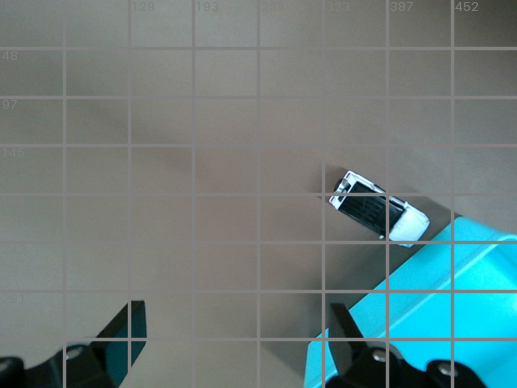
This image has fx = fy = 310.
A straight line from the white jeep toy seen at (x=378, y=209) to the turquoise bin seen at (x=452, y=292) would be 16.4 cm long.
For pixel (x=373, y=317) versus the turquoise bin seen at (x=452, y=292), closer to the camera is pixel (x=373, y=317).
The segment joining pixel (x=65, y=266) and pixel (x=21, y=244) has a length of 7.6 cm.
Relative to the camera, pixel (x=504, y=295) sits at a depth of 39.4 cm.
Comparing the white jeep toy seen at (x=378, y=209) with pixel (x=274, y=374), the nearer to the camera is the white jeep toy seen at (x=378, y=209).
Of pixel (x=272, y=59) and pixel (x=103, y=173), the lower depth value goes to pixel (x=272, y=59).
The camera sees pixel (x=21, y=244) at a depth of 48.3 cm.
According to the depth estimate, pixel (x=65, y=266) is 48.1 cm from the camera.
